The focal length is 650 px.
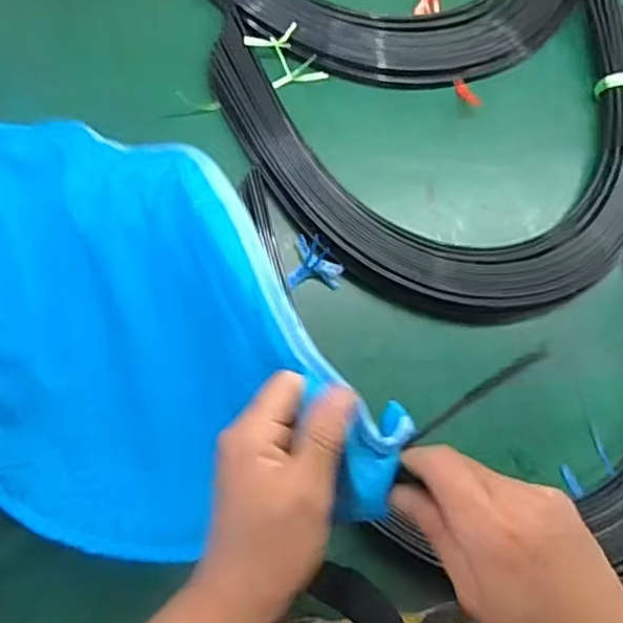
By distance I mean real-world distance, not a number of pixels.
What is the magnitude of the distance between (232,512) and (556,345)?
0.469 m

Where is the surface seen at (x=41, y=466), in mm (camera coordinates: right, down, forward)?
(-235, 133, 550)

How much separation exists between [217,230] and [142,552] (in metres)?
0.248

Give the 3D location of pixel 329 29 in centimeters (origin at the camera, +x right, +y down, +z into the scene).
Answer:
(2.0, -34.0, 75.7)

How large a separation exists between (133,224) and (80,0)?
1.284ft

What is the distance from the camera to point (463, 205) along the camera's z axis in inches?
29.06

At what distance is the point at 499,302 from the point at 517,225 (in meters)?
0.097

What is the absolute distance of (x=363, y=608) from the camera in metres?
0.462

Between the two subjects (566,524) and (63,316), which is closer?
(566,524)

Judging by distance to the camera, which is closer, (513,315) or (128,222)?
(128,222)

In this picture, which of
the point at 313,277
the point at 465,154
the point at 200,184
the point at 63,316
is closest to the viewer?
the point at 200,184

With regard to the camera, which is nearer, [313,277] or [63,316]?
[63,316]

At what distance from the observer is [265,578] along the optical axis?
0.319 meters

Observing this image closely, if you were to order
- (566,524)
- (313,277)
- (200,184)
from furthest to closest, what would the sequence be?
(313,277), (200,184), (566,524)

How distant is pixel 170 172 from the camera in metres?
0.498

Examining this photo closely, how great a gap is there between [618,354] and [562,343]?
0.186 ft

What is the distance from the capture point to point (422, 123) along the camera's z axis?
2.445 ft

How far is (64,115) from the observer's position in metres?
0.678

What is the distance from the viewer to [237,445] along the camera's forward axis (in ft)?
1.122

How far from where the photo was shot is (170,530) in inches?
19.53

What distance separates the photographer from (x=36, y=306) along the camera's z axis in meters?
0.558

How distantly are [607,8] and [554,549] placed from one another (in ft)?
2.292

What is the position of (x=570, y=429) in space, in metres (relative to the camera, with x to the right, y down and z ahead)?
(0.244, 0.110, 0.685)
